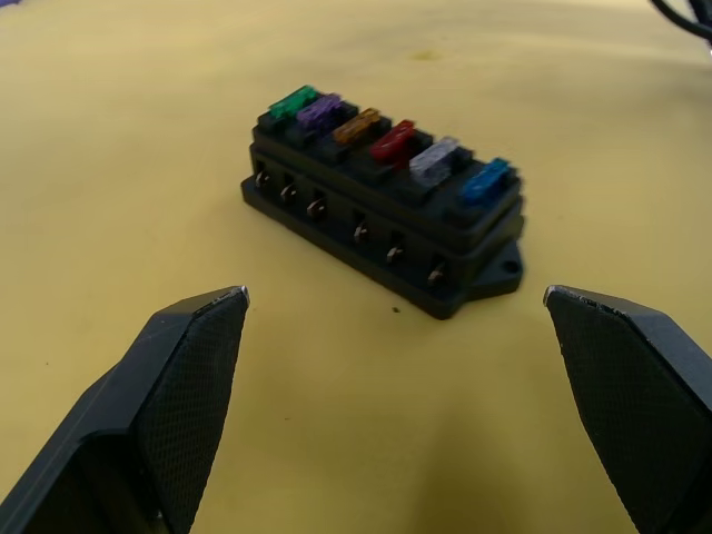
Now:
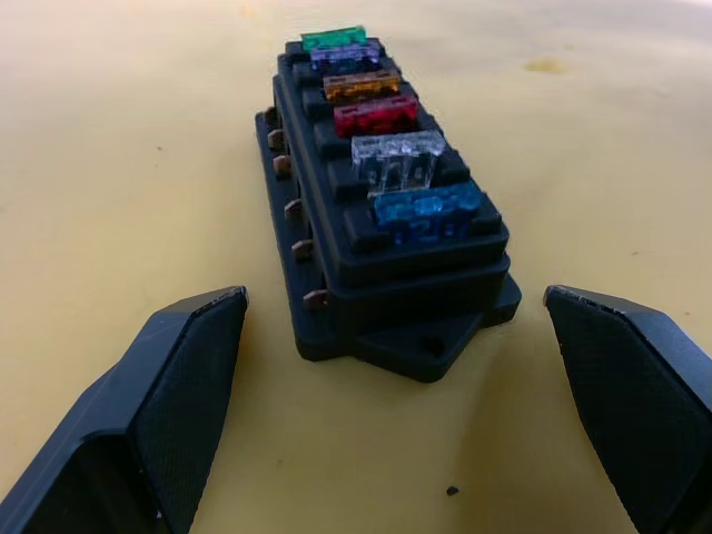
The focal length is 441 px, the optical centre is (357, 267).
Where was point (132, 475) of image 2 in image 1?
on the gripper
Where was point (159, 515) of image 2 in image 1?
on the gripper
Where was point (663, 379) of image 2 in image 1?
on the gripper
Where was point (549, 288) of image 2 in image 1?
on the gripper
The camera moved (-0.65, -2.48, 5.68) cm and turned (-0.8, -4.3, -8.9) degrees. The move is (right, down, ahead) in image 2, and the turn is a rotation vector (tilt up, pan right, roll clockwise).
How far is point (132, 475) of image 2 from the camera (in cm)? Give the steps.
In image 1: it moves with the camera, so can't triangulate
Depth by eye: about 5.8 cm
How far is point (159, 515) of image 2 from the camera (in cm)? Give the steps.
In image 1: it moves with the camera, so can't triangulate
Depth by eye: about 6.2 cm
